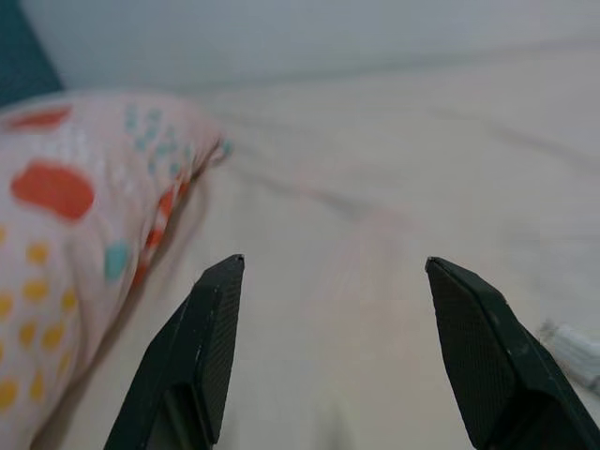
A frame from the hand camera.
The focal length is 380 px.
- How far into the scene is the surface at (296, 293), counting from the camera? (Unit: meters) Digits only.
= 0.327
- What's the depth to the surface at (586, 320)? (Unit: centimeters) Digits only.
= 26.5
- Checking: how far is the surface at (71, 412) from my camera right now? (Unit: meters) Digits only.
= 0.260
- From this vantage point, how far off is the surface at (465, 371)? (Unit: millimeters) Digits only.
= 85
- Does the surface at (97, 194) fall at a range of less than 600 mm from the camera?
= yes
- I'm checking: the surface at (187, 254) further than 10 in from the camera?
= yes
